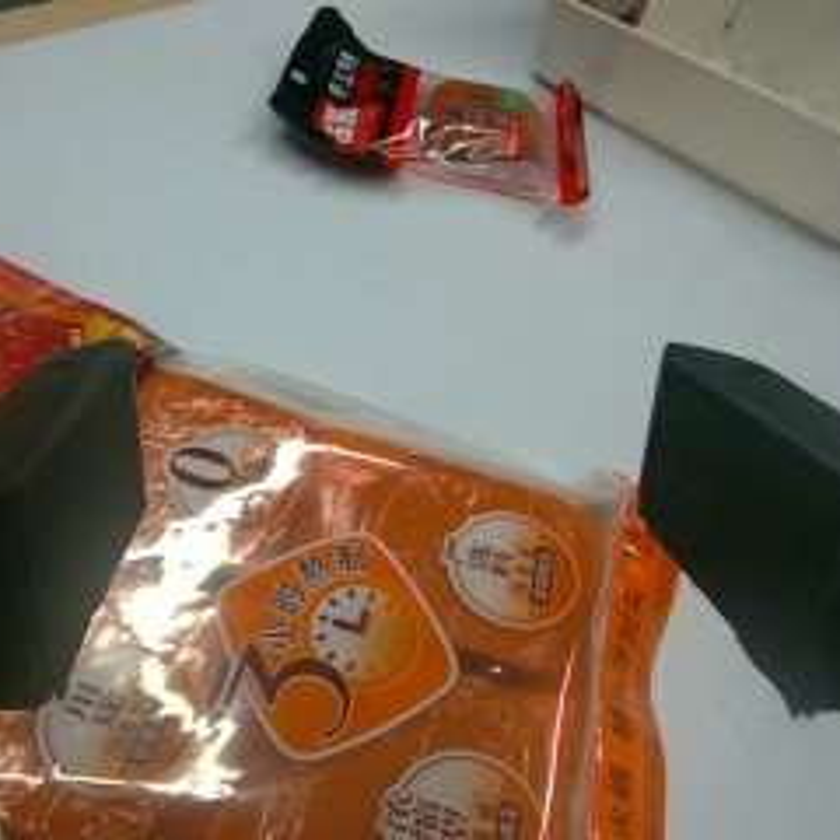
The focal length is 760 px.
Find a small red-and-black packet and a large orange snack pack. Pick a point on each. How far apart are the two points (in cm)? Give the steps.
Small red-and-black packet: at (439, 113), depth ≈ 36.2 cm
Large orange snack pack: at (341, 614), depth ≈ 19.0 cm
Difference across the image ≈ 20.0 cm
Depth difference = 36.2 − 19.0 = 17.2 cm
Straight-line distance = √(difference across the image² + depth difference²) = √(20.0² + 17.2²) = 26.4 cm
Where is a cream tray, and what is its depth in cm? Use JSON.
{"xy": [831, 159], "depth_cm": 34.6}
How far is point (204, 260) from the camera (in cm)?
30.1
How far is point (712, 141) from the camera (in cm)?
38.2
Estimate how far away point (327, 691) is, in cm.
17.7
